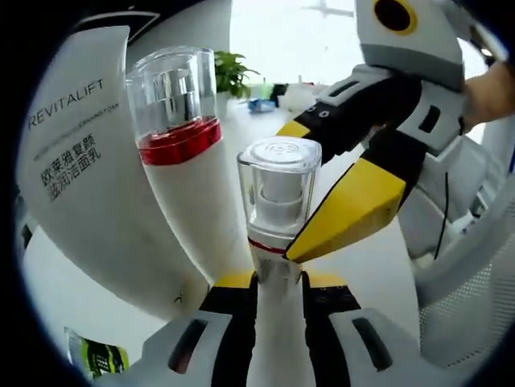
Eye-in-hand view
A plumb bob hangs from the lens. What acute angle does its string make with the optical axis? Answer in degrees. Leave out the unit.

53

